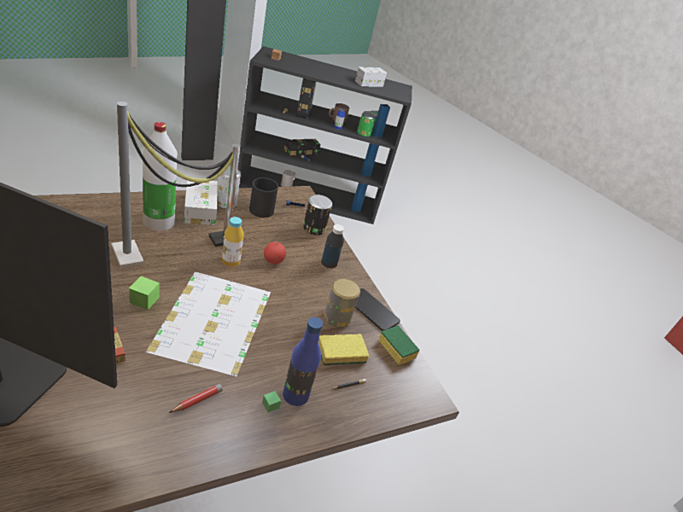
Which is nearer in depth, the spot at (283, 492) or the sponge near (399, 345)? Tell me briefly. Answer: Pretty sure it's the sponge near (399, 345).
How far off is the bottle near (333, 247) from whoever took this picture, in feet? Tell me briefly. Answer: The bottle near (333, 247) sits about 4.9ft away.
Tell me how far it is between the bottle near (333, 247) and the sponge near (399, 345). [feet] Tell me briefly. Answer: approx 1.2ft
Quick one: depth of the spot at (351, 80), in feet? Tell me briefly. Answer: The camera is 8.8ft from the spot at (351, 80).
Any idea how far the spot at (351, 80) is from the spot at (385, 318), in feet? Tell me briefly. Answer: roughly 5.5ft
